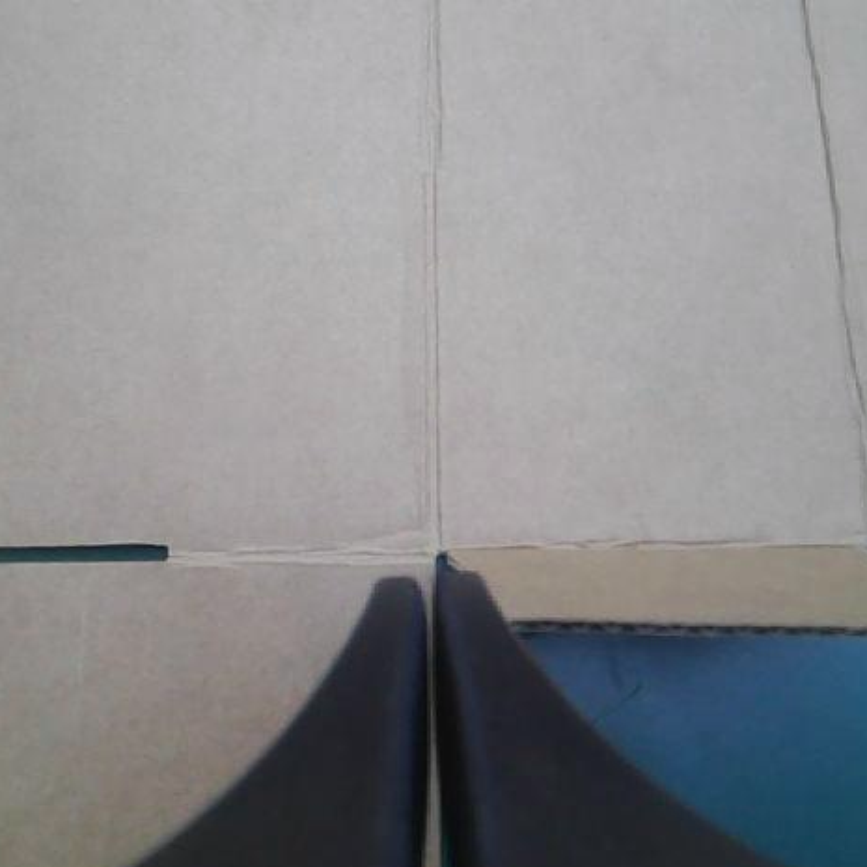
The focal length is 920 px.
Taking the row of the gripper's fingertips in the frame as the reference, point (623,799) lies below it.
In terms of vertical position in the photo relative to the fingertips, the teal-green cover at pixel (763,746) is further down.
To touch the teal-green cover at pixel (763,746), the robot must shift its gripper 0.075 metres right, 0.072 metres down and 0.064 metres forward.
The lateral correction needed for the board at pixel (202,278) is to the left.
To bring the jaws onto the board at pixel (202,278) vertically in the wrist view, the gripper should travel 0.016 metres up.
